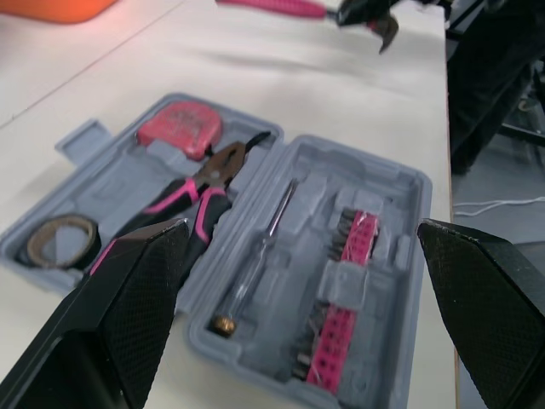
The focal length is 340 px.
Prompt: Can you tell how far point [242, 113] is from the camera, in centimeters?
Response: It's 30.5 cm away.

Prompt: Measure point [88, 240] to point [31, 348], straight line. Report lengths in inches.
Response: About 7.1 in, straight-line.

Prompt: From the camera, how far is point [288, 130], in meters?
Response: Close to 0.321 m.

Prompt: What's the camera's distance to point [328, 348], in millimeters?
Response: About 182 mm from the camera.

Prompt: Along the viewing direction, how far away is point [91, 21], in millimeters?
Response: I'd say 440 mm.

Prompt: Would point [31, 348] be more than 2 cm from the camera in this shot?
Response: Yep.

